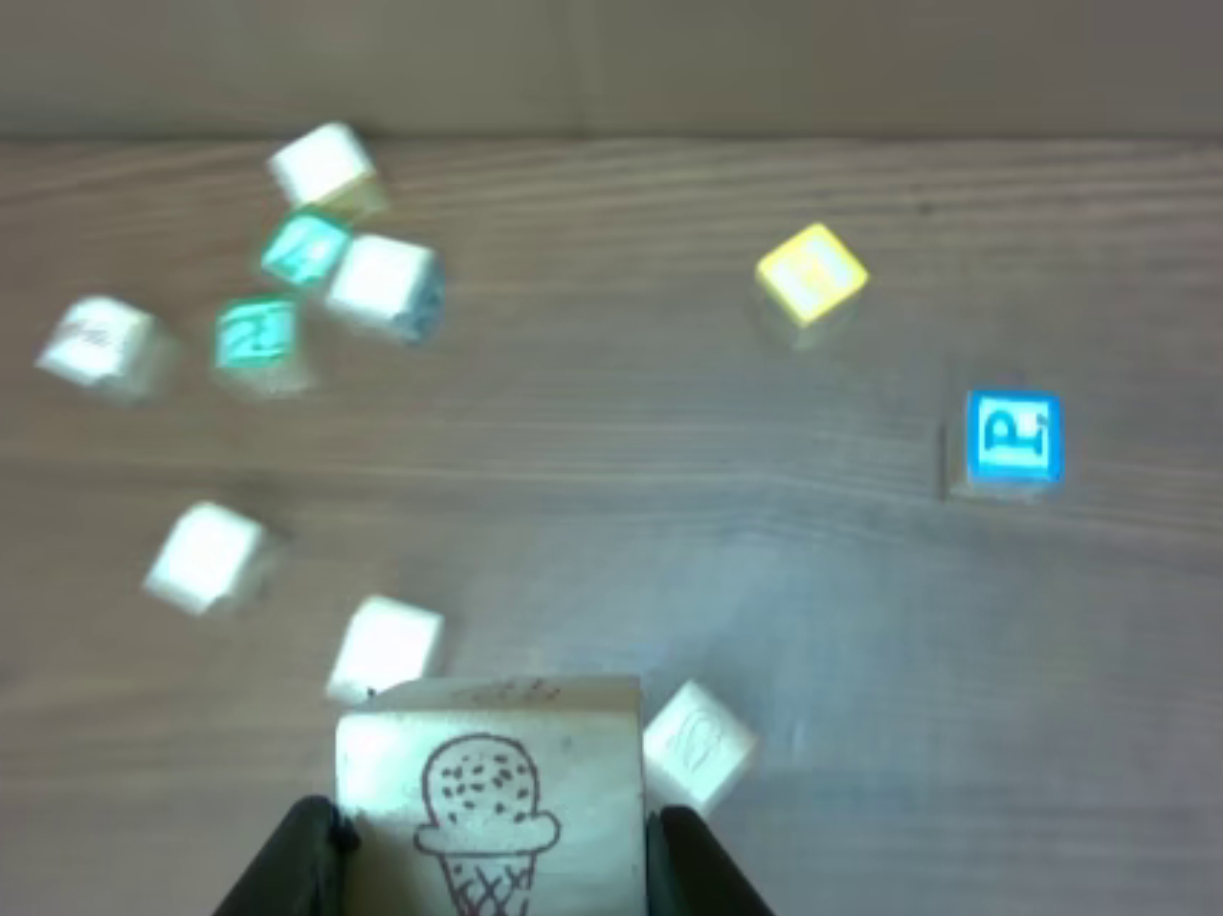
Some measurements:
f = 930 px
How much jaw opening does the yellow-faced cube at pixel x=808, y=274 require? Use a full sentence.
The true width of the yellow-faced cube at pixel x=808, y=274 is 3.4 cm.
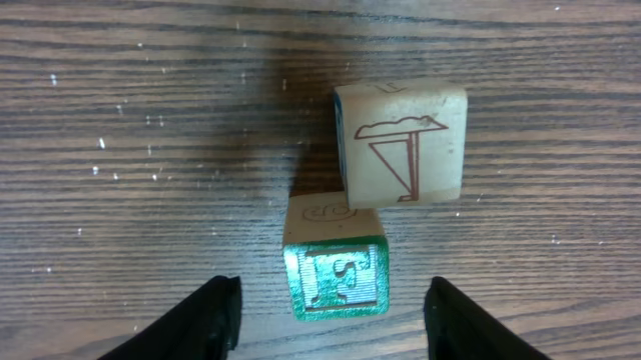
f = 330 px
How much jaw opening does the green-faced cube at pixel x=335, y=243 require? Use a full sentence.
The true width of the green-faced cube at pixel x=335, y=243 is 2.7 cm.
